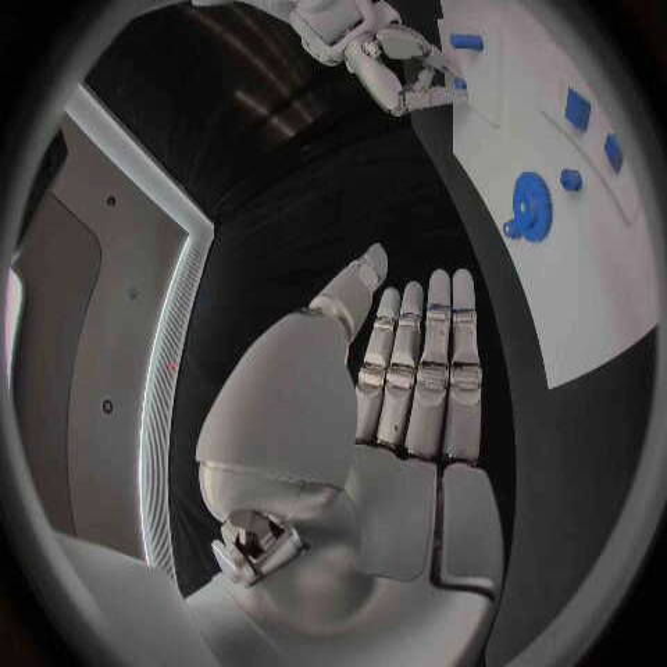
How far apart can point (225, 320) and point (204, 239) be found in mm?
841

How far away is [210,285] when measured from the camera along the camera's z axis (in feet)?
4.10

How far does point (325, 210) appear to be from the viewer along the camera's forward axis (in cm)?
95.4

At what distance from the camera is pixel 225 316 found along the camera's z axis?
1.08m

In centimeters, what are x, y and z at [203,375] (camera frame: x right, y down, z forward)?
(-86.9, 22.2, 105.4)

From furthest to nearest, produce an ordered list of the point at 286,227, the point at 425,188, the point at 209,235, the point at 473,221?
1. the point at 209,235
2. the point at 286,227
3. the point at 425,188
4. the point at 473,221

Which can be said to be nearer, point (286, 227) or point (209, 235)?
point (286, 227)

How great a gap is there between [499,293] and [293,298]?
2.653ft

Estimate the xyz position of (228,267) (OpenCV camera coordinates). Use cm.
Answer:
(-76.5, -38.1, 119.5)

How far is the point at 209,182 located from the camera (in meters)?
1.16

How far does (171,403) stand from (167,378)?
0.524 ft

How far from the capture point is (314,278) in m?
0.87

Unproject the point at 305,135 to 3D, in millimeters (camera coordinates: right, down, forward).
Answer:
(-199, -1040, 969)

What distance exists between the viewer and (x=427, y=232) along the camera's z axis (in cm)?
71.3

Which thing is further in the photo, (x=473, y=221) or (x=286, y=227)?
(x=286, y=227)

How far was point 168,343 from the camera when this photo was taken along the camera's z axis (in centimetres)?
112.0

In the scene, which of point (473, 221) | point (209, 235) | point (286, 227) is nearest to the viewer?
point (473, 221)

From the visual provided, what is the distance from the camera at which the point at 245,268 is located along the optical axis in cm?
110.8

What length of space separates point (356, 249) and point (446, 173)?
511mm

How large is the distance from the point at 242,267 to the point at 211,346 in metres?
0.46

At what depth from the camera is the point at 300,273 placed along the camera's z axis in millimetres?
914

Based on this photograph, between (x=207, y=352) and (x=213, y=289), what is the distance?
1.276ft

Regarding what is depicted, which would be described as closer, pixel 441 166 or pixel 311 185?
pixel 441 166
